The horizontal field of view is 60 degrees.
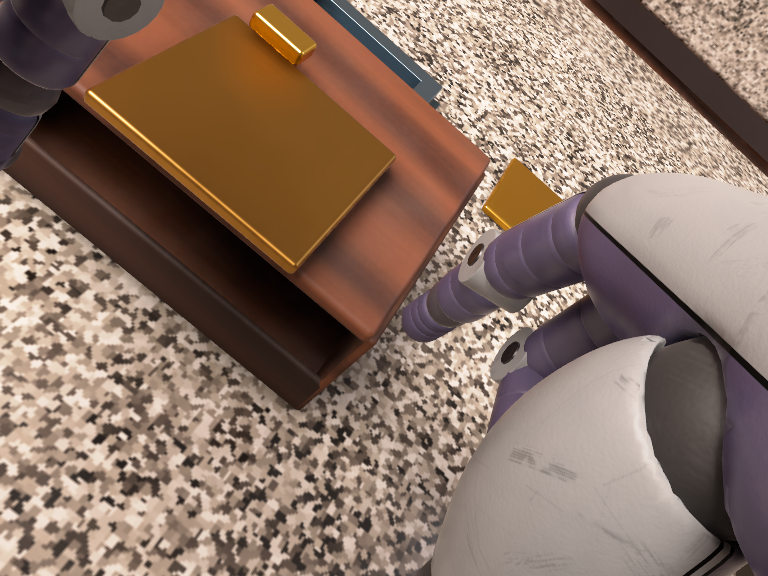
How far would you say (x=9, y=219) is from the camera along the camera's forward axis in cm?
27.2

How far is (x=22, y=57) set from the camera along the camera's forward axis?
11.8cm

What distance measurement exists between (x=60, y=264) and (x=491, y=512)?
0.790ft

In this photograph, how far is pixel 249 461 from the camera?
0.273 m

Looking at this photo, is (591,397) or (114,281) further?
(114,281)

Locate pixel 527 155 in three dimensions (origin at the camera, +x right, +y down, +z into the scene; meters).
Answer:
(0.113, -0.104, 0.518)

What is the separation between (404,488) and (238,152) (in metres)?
0.169

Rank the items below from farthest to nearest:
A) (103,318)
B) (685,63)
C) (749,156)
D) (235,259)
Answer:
(685,63) > (749,156) > (235,259) > (103,318)

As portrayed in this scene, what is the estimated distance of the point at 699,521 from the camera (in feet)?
0.248

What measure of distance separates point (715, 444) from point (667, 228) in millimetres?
37

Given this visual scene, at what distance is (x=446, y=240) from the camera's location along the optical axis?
413 millimetres

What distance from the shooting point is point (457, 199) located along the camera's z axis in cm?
30.8

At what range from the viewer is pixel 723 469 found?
0.228 feet

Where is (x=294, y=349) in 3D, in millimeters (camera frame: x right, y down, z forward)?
(-42, 29, 307)

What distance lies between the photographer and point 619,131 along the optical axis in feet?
2.075

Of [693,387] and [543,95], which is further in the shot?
[543,95]

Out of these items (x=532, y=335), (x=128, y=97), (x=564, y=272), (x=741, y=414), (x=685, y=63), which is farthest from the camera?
(x=685, y=63)

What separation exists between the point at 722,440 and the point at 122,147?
0.995 ft

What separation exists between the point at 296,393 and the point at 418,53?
32.5cm

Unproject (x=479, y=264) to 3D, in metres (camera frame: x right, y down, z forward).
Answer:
(0.025, -0.006, 0.175)

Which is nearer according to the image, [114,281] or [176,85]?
[176,85]

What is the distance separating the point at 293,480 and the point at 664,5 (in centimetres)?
84.0

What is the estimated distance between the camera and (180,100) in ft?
0.764
